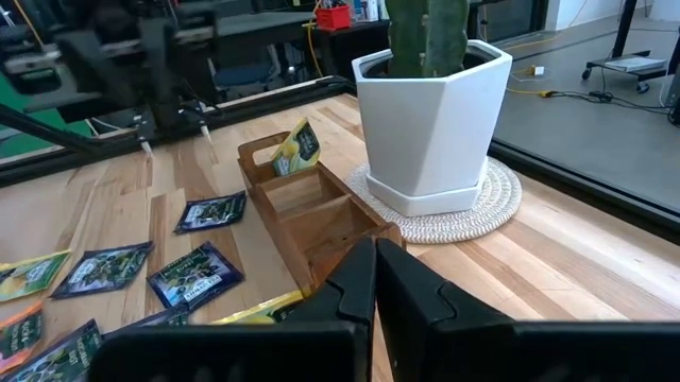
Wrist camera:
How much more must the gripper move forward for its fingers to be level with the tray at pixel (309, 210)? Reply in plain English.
Moving straight along its axis, the tool tip reaches the level of the tray at pixel (309, 210) after 180mm.
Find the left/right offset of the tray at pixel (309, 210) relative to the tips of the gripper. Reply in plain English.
The lateral move that lines the hand up with the tray at pixel (309, 210) is 44mm left.
